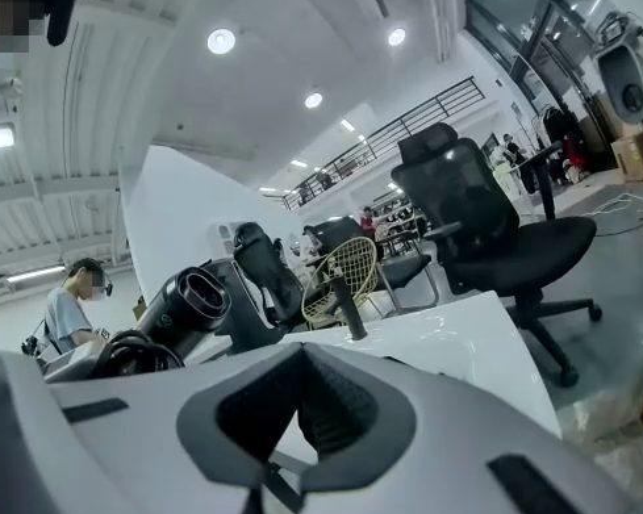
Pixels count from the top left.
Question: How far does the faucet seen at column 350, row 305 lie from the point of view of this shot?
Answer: ~53 cm

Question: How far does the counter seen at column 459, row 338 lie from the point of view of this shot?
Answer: ~34 cm

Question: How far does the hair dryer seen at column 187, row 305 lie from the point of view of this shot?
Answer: ~14 cm

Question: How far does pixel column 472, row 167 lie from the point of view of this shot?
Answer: ~86 cm

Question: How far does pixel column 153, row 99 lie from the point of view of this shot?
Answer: ~101 cm

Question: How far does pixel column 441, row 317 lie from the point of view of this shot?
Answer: ~43 cm

